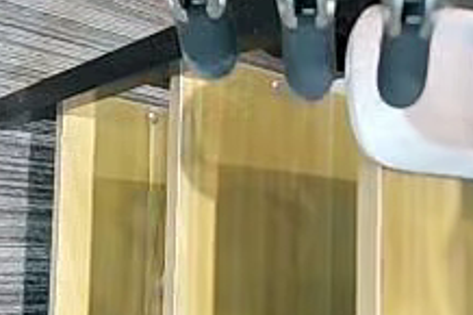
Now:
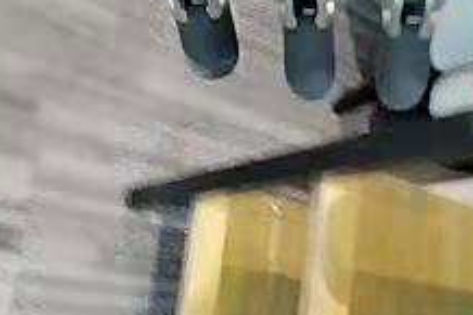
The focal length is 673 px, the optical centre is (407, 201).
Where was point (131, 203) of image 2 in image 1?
out of view
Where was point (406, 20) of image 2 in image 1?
on the gripper
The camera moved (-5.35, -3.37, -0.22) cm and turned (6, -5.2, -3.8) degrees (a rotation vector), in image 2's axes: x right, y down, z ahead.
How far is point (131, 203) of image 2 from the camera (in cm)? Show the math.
In image 1: out of view, so can't triangulate
Depth by eye ≈ 69.0 cm
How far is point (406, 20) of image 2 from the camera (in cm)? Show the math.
In image 1: it moves with the camera, so can't triangulate
Depth by eye ≈ 15.5 cm
